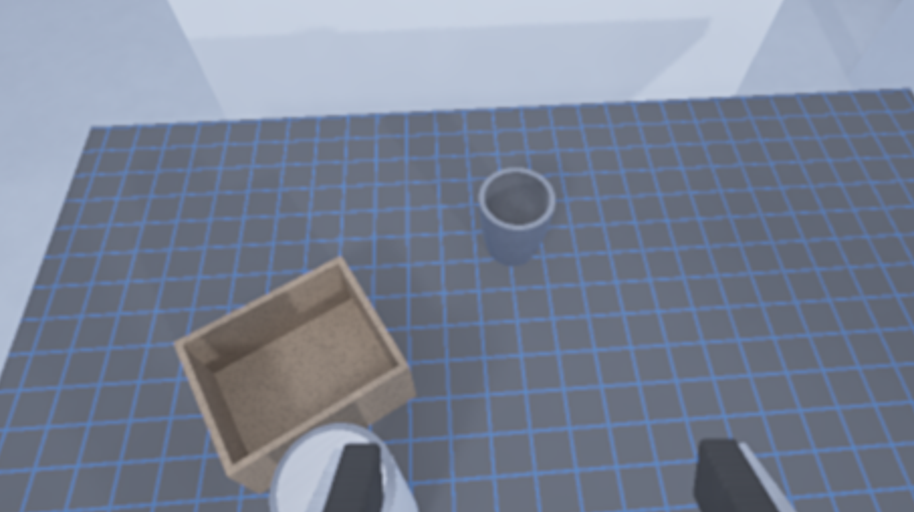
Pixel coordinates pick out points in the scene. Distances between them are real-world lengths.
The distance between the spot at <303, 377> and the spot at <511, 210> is 19.4 cm.
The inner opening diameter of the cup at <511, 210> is 4.6 cm.
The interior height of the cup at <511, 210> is 5.6 cm.
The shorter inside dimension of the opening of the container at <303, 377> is 8.3 cm.
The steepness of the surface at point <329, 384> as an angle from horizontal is 0°.
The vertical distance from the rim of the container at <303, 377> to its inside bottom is 5.3 cm.
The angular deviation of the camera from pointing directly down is 30°.
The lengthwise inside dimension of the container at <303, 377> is 10.4 cm.
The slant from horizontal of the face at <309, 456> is 1°.
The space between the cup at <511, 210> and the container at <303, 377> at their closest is 9.6 cm.
